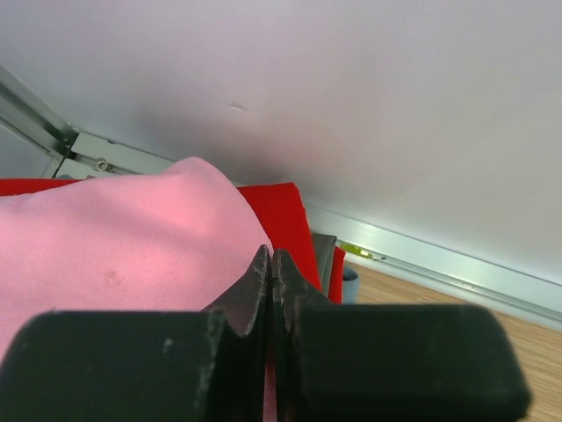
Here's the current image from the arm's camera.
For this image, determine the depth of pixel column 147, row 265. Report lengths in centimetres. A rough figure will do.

About 18 centimetres from the camera.

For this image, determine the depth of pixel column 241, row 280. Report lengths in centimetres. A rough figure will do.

Roughly 11 centimetres.

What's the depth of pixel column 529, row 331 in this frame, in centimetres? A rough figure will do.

I'd estimate 26 centimetres.

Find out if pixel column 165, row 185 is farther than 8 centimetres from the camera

yes

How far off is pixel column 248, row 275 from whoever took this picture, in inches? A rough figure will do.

Somewhere near 4 inches.

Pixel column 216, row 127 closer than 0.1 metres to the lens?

no

